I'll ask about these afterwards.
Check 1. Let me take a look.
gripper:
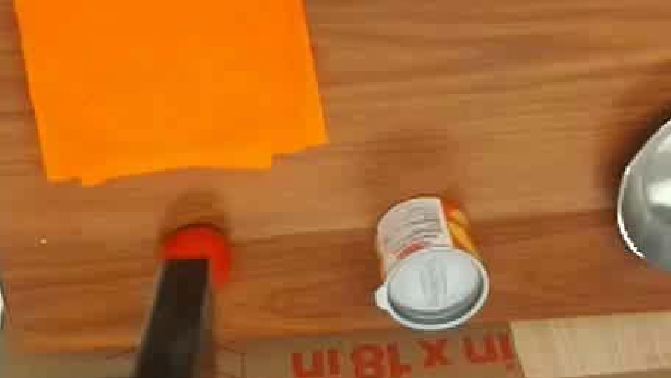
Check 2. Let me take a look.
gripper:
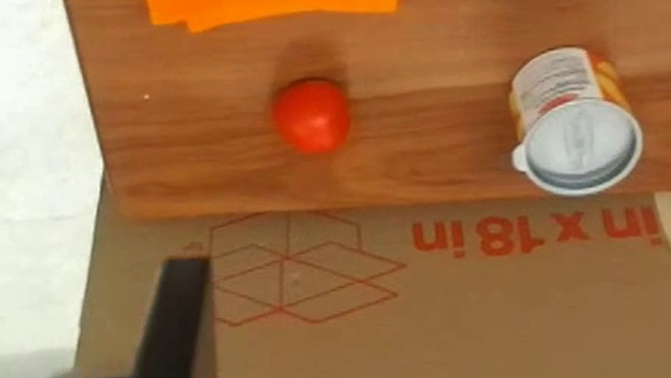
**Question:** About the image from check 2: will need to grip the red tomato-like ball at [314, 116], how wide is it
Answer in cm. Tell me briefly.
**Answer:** 4.6 cm wide.

